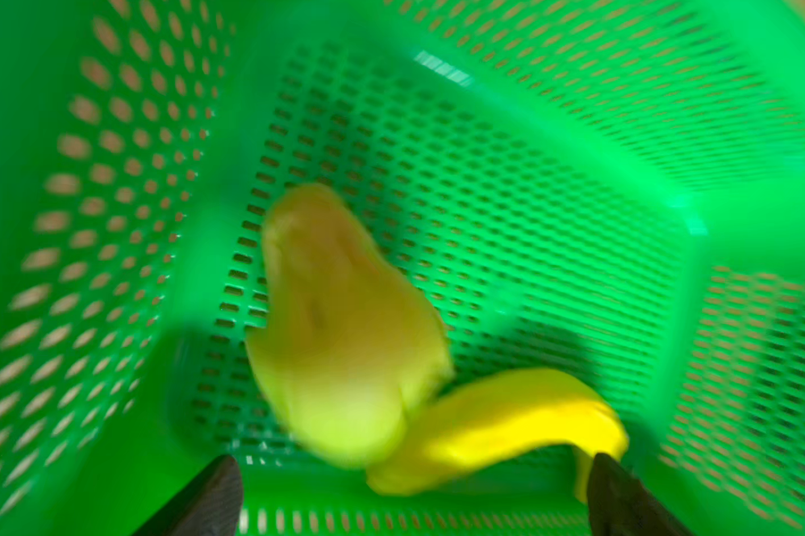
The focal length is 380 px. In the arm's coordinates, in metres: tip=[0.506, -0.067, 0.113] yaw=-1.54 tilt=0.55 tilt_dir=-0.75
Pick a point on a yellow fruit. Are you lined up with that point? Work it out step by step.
Yellow fruit: at (521, 410)
Where the gripper would land: (358, 404)
Gap right in the picture ~ 0.085 m
Gap up in the picture ~ -0.027 m
Picture right, in the arm's axes = (cos(yaw), sin(yaw)) = (cos(-1.54), sin(-1.54)) = (0.031, -1.000)
Picture up, in the arm's axes = (-sin(yaw), cos(yaw)) = (1.000, 0.031)
Move = gap right * picture right + gap up * picture up = 0.085 * (0.031, -1.000) + (-0.027) * (1.000, 0.031) = (-0.024, -0.086) m
New position = tip + move = (0.506, -0.067) + (-0.024, -0.086) = (0.482, -0.153) m
Distance to move = sqrt((-0.024)**2 + (-0.086)**2) = 0.089 m
Lined up (within 0.02 m)? 0.089 >= 0.02, so no
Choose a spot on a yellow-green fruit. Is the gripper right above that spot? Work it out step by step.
Yellow-green fruit: at (351, 360)
Where the gripper would land: (358, 404)
Gap right in the picture ~ -0.003 m
Gap up in the picture ~ 0.014 m
Picture right, in the arm's axes = (cos(yaw), sin(yaw)) = (cos(-1.54), sin(-1.54)) = (0.031, -1.000)
Picture up, in the arm's axes = (-sin(yaw), cos(yaw)) = (1.000, 0.031)
Move = gap right * picture right + gap up * picture up = -0.003 * (0.031, -1.000) + 0.014 * (1.000, 0.031) = (0.014, 0.003) m
New position = tip + move = (0.506, -0.067) + (0.014, 0.003) = (0.520, -0.064) m
Distance to move = sqrt(0.014**2 + 0.003**2) = 0.014 m
Lined up (within 0.02 m)? 0.014 < 0.02, so yes
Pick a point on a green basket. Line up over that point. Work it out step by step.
Green basket: at (597, 143)
Where the gripper would land: (358, 404)
Gap right in the picture ~ 0.155 m
Gap up in the picture ~ 0.100 m
Picture right, in the arm's axes = (cos(yaw), sin(yaw)) = (cos(-1.54), sin(-1.54)) = (0.031, -1.000)
Picture up, in the arm's axes = (-sin(yaw), cos(yaw)) = (1.000, 0.031)
Move = gap right * picture right + gap up * picture up = 0.155 * (0.031, -1.000) + 0.100 * (1.000, 0.031) = (0.105, -0.152) m
New position = tip + move = (0.506, -0.067) + (0.105, -0.152) = (0.611, -0.219) m
Distance to move = sqrt(0.105**2 + (-0.152)**2) = 0.185 m
Already lined up (within 0.02 m)? 0.185 >= 0.02, so no
